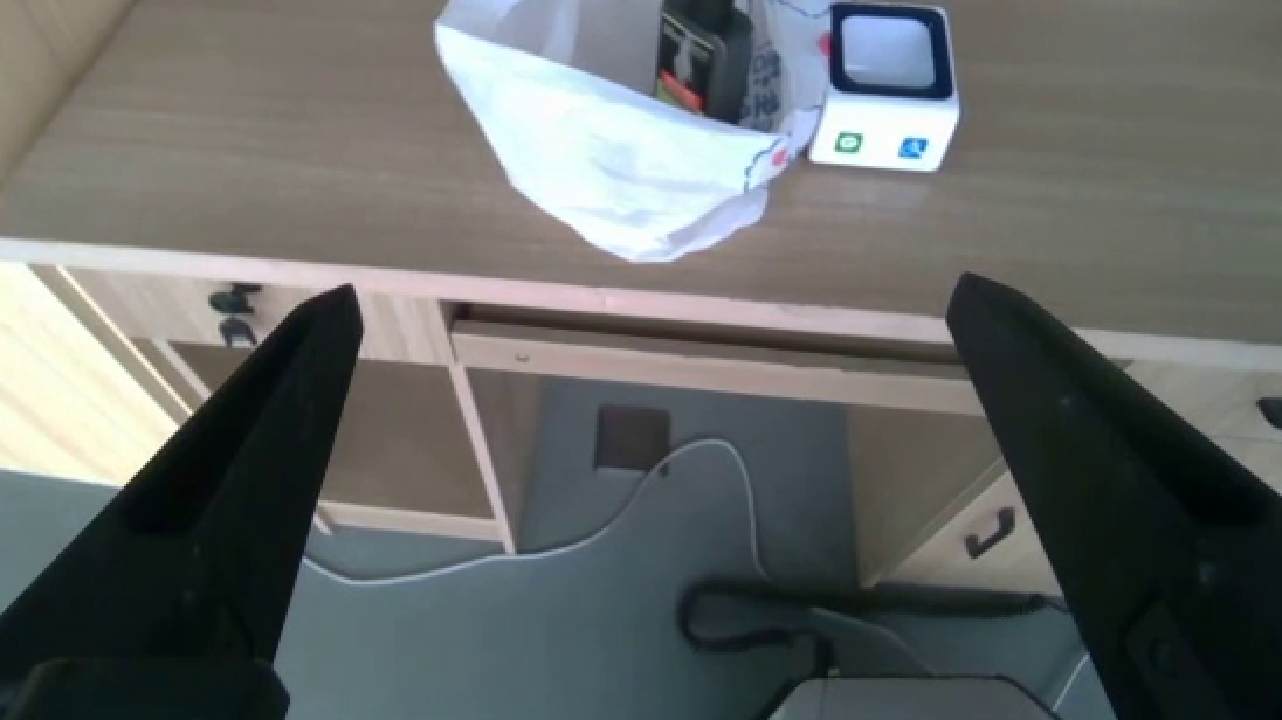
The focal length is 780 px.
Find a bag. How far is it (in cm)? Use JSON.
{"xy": [651, 174], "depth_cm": 47.4}
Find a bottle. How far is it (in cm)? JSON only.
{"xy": [707, 29], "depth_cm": 49.8}
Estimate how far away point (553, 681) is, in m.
1.02
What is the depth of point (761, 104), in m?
0.57
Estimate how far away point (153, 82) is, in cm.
61.6
